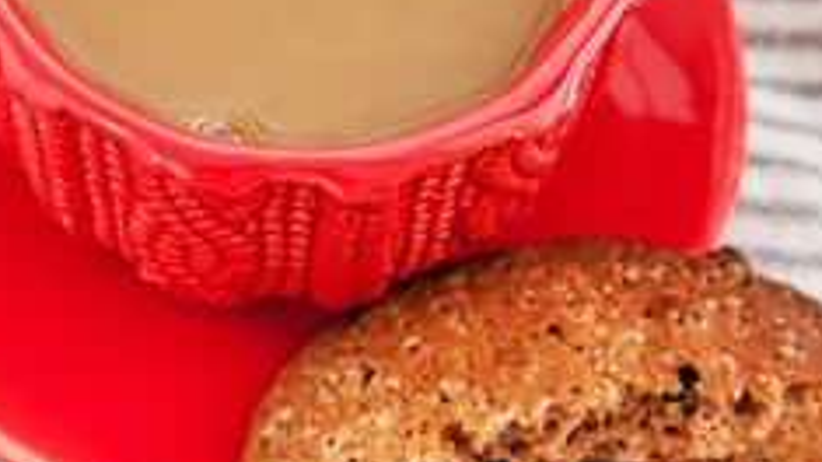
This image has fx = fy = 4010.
(1) Compute the norm of the vector from the seeded cookie @ column 529, row 379 to the red saucer @ column 152, row 348. Roughly is fine.
Solution: Approximately 62mm.
